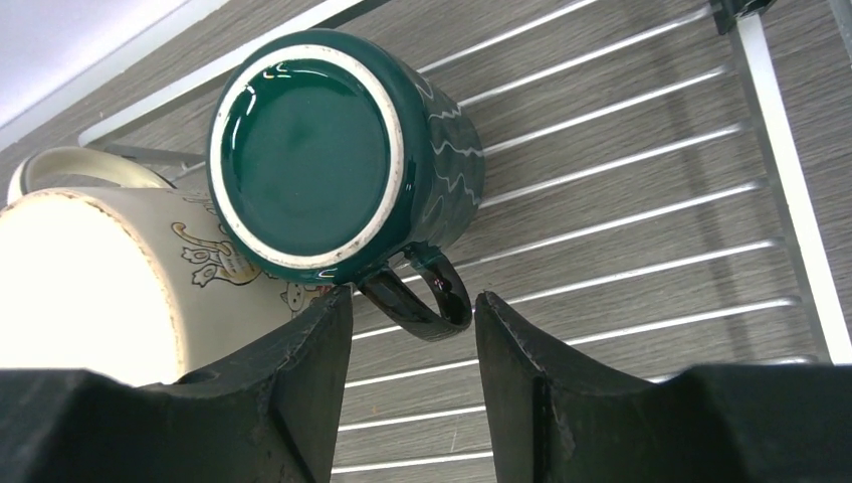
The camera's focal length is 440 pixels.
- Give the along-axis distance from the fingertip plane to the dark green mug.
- 0.019 metres
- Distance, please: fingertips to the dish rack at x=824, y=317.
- 0.142 metres
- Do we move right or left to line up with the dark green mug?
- left
